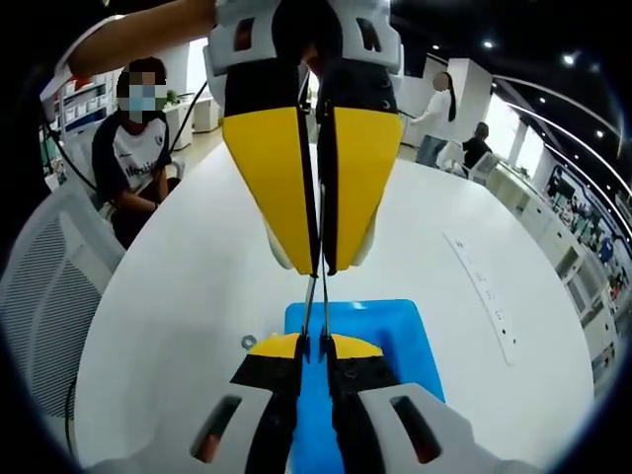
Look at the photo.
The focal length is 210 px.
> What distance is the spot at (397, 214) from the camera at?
roughly 0.398 metres
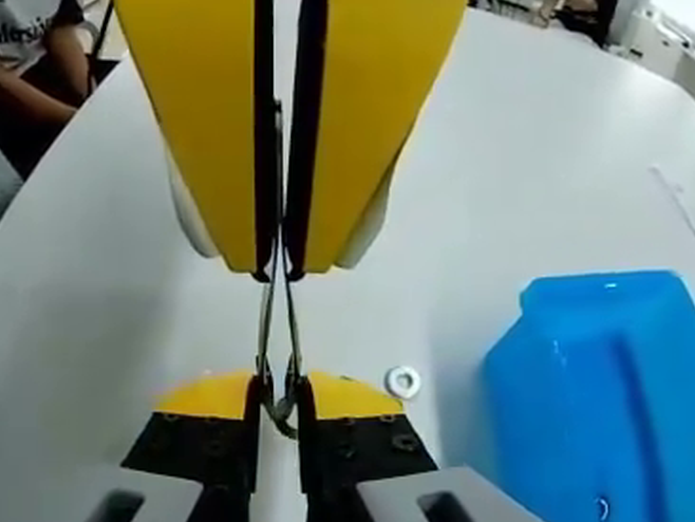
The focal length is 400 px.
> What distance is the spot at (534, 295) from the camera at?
roughly 0.145 metres
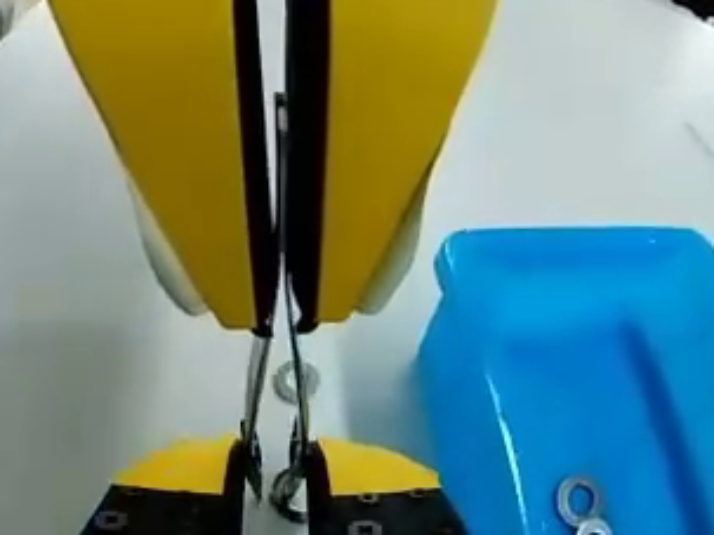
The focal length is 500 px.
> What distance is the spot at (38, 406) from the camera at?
roughly 0.134 metres
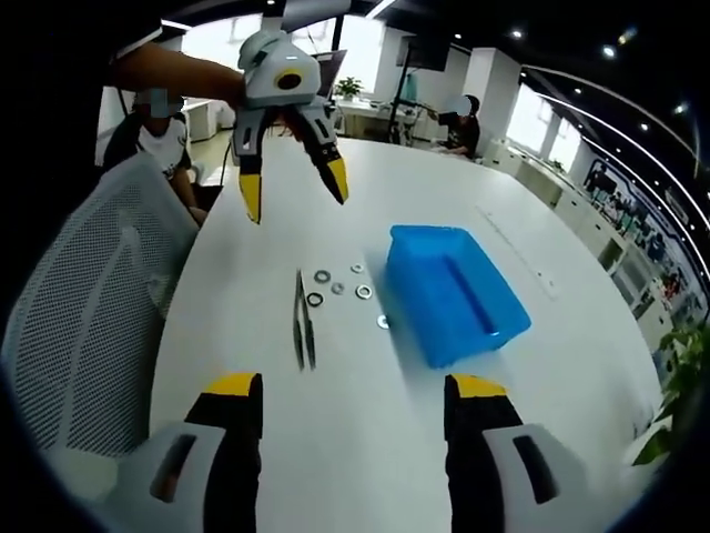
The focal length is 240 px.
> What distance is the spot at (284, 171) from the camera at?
roughly 0.477 metres
